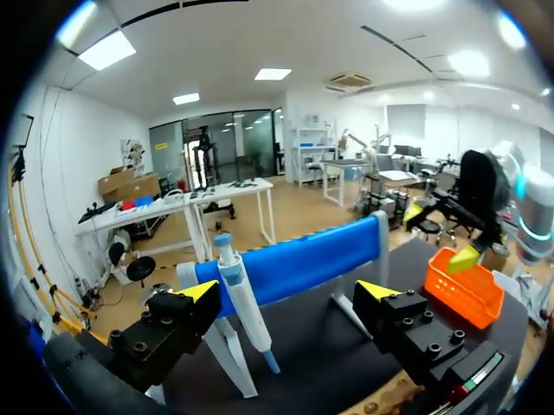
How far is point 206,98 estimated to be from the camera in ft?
12.37

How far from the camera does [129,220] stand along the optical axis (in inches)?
48.48

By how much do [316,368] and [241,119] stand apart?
19.788 feet

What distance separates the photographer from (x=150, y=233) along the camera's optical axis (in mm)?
2420

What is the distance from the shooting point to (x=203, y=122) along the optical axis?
4.68 meters

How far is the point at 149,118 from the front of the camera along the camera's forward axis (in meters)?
3.81

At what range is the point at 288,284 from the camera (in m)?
0.21

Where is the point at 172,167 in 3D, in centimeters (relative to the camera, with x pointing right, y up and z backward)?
(-345.2, 150.8, -471.0)

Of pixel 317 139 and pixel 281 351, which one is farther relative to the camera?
pixel 317 139

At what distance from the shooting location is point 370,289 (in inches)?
3.59

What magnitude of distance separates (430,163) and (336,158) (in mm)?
2799

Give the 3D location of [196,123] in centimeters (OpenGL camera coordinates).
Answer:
(-272.8, 284.8, -459.2)

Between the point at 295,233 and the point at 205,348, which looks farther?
the point at 295,233

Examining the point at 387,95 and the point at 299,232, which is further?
the point at 387,95

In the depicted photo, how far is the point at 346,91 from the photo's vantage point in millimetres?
3857

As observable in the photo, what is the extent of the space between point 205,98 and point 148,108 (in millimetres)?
1567

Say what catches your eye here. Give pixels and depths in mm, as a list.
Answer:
- white-and-blue pipette (248, 309): 162 mm

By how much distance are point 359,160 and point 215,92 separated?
368.1cm
